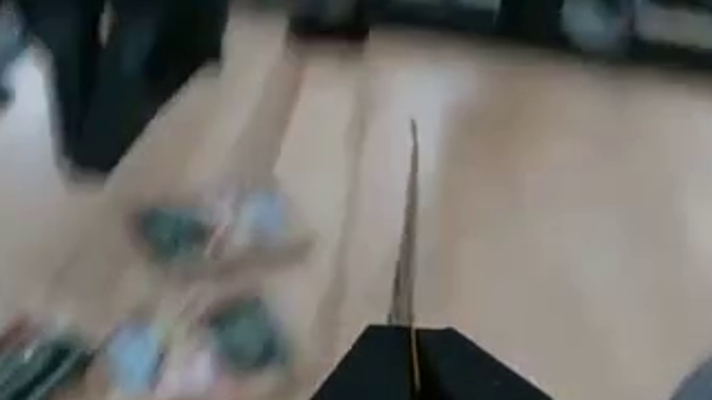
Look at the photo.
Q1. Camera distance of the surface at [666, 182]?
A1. 45.0 cm.

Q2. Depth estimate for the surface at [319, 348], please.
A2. 28.3 cm.

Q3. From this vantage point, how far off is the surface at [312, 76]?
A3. 50.5 cm.

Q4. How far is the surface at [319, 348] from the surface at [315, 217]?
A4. 9.1 cm.

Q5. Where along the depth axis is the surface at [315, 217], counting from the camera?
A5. 35.9 cm.

